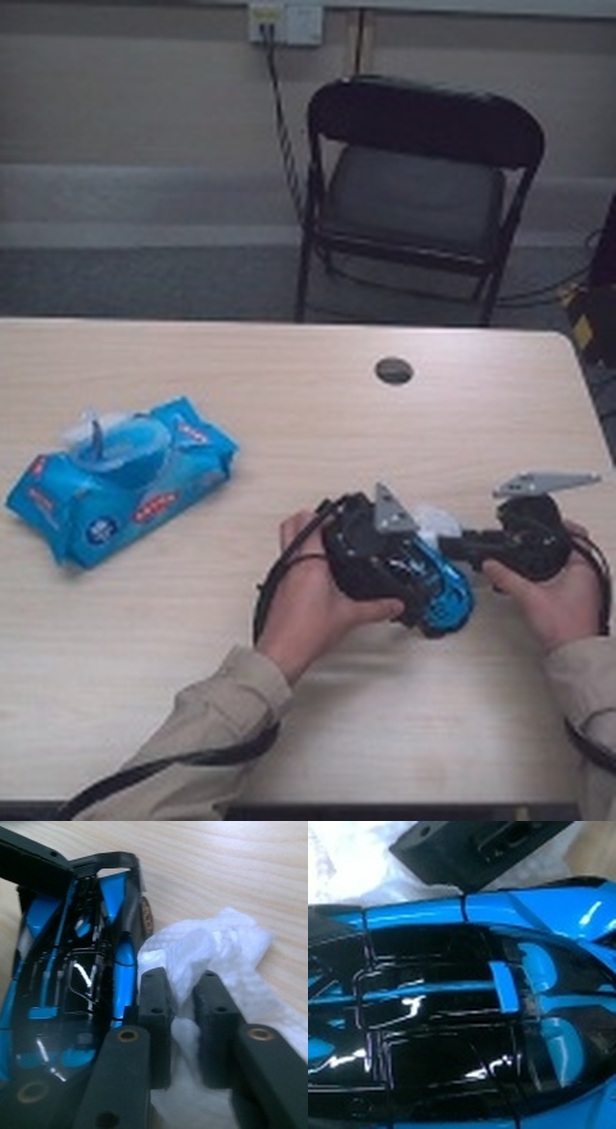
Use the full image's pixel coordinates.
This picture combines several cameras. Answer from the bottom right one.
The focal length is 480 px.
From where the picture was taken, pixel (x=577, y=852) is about 17.3 centimetres away.
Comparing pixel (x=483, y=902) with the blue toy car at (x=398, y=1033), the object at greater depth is pixel (x=483, y=902).
